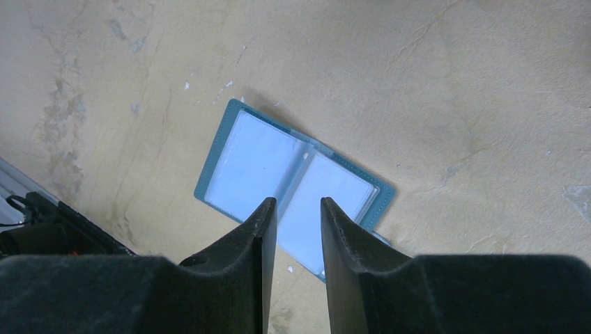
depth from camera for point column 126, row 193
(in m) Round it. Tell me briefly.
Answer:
Around 0.38 m.
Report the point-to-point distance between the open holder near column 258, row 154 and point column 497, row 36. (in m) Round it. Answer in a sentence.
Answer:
My estimate is 0.19 m.
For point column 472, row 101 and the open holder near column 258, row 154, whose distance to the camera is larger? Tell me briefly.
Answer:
The open holder near column 258, row 154, by depth.
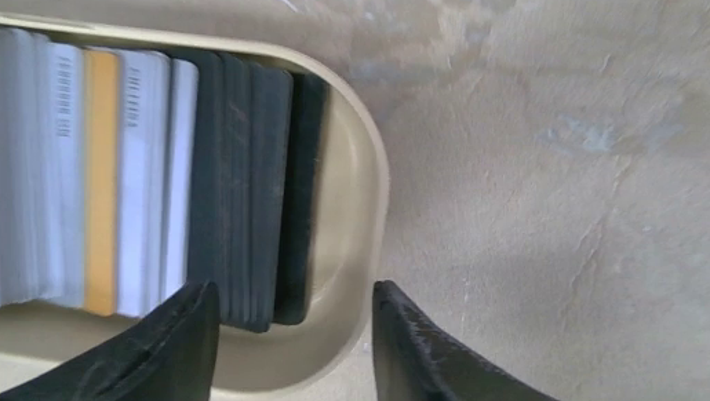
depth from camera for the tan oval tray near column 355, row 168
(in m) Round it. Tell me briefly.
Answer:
Around 0.20 m.
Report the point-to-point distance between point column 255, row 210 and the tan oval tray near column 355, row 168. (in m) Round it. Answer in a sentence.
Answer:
My estimate is 0.04 m.
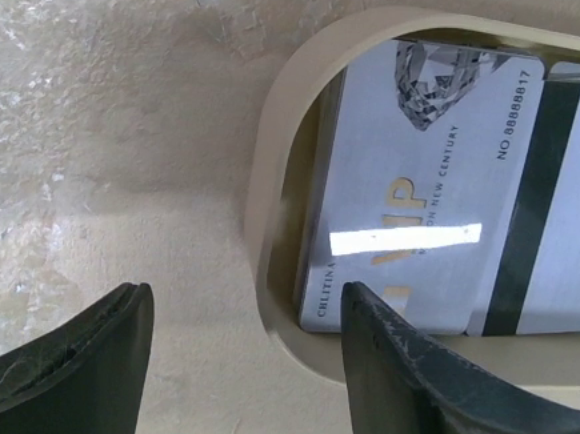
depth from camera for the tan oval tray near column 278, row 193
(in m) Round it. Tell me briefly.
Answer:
Around 0.13 m.
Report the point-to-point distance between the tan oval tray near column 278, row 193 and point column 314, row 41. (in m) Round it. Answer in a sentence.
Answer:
My estimate is 0.05 m.
